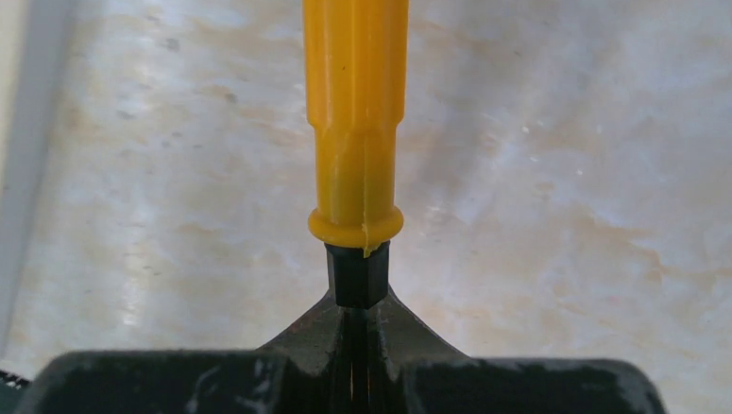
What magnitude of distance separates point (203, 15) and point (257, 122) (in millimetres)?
43

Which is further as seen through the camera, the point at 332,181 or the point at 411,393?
the point at 332,181

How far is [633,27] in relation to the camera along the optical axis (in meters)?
0.132

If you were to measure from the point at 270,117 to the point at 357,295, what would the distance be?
99 millimetres

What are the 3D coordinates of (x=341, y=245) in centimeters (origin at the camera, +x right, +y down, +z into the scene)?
(-0.5, 0.8, 8.5)

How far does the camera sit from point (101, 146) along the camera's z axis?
0.186 metres

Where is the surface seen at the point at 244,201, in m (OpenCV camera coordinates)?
(-0.055, -0.002, 0.187)

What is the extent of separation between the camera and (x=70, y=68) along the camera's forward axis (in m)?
0.170

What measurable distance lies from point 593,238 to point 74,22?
0.735 feet

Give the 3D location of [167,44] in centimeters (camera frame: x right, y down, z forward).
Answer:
(-7.7, -6.3, 16.1)

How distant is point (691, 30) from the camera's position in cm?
13.0

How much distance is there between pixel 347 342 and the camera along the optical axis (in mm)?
86

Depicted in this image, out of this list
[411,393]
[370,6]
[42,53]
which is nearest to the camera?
[411,393]

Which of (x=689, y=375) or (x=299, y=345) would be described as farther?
(x=689, y=375)

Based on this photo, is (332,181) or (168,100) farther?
(168,100)

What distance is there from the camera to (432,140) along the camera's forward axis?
0.526ft

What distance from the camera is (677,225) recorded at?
0.159 metres

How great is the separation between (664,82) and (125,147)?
21.7 centimetres

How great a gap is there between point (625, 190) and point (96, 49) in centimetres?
21.8

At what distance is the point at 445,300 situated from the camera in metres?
0.193

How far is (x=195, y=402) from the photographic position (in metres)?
0.031

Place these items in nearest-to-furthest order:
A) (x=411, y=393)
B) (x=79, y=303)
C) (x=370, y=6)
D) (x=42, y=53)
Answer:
1. (x=411, y=393)
2. (x=370, y=6)
3. (x=42, y=53)
4. (x=79, y=303)

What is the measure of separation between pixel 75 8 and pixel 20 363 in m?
0.246
